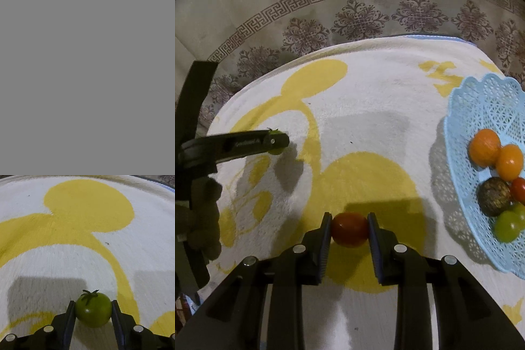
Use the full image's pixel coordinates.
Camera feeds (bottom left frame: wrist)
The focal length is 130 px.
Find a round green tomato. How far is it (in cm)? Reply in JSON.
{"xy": [93, 311], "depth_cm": 10.2}
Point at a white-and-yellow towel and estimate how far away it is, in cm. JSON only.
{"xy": [73, 262], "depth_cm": 15.7}
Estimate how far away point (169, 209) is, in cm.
22.0
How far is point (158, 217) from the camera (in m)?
0.208
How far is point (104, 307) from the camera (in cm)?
10.5
